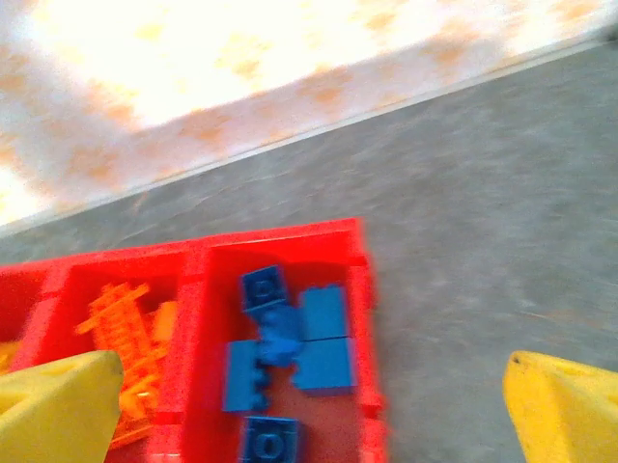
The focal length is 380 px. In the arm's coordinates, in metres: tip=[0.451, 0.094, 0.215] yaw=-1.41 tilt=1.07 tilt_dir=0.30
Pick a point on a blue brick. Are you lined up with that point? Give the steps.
Blue brick: pixel (324, 361)
Spot straight below the gripper: (374, 427)
Gap right in the image ≈ -0.034 m
Gap up in the image ≈ 0.046 m
Image right, in the arm's axes = (cos(yaw), sin(yaw)) = (cos(-1.41), sin(-1.41)) = (0.160, -0.987)
Image up, in the arm's axes = (-sin(yaw), cos(yaw)) = (0.987, 0.160)
Move = gap right · image right + gap up · image up = -0.034 · (0.160, -0.987) + 0.046 · (0.987, 0.160) = (0.040, 0.041) m
Target = tip + move = (0.451, 0.094) + (0.040, 0.041) = (0.491, 0.135) m
Length of the move = √(0.040² + 0.041²) = 0.057 m
Lined up (within 0.02 m)? 0.057 ≥ 0.02, so no
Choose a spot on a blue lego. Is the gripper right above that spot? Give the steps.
Blue lego: pixel (271, 438)
Spot straight below the gripper: (374, 427)
Gap right in the image ≈ -0.066 m
Gap up in the image ≈ 0.000 m
Image right, in the arm's axes = (cos(yaw), sin(yaw)) = (cos(-1.41), sin(-1.41)) = (0.160, -0.987)
Image up, in the arm's axes = (-sin(yaw), cos(yaw)) = (0.987, 0.160)
Move = gap right · image right + gap up · image up = -0.066 · (0.160, -0.987) + 0.000 · (0.987, 0.160) = (-0.011, 0.065) m
Target = tip + move = (0.451, 0.094) + (-0.011, 0.065) = (0.440, 0.159) m
Length of the move = √((-0.011)² + 0.065²) = 0.066 m
Lined up (within 0.02 m)? 0.066 ≥ 0.02, so no
